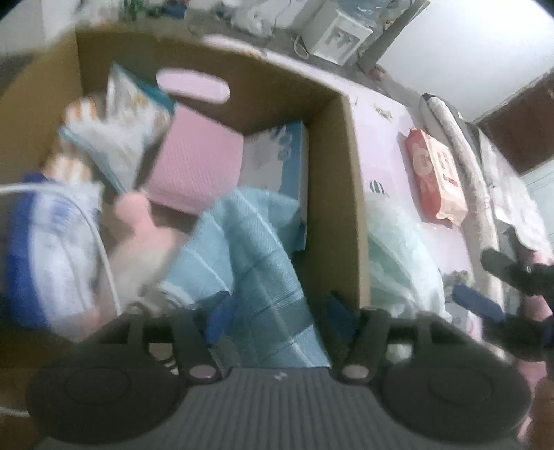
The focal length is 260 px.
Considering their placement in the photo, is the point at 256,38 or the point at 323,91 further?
the point at 256,38

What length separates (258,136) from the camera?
10.21 inches

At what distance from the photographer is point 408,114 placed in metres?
0.532

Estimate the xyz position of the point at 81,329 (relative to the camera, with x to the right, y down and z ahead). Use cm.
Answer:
(-14.8, 7.0, 13.7)

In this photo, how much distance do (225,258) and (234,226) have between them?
2.2 cm

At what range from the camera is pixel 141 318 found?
83mm

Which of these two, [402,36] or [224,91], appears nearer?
[224,91]

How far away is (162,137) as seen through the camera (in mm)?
210

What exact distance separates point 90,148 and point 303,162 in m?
0.187

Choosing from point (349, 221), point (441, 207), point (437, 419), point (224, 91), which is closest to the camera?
point (437, 419)

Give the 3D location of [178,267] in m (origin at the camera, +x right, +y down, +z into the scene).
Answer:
(-0.060, 0.019, 0.140)

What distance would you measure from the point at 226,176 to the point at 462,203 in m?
0.442

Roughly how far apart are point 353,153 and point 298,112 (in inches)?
3.47

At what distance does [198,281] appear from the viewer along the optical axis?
14.3cm

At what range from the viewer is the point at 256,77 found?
0.206 metres

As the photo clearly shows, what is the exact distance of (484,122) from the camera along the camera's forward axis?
6.363 ft

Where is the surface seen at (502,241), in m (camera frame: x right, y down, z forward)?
(0.608, 0.020, 0.513)

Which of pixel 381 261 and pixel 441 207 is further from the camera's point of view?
pixel 441 207

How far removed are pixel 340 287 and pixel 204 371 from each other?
0.393ft

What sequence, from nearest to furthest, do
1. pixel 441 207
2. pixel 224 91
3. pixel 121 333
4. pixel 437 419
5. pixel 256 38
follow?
pixel 437 419
pixel 121 333
pixel 224 91
pixel 441 207
pixel 256 38

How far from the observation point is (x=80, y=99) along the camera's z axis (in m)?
0.186

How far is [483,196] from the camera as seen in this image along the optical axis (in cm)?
41.4

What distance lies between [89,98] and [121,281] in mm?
205
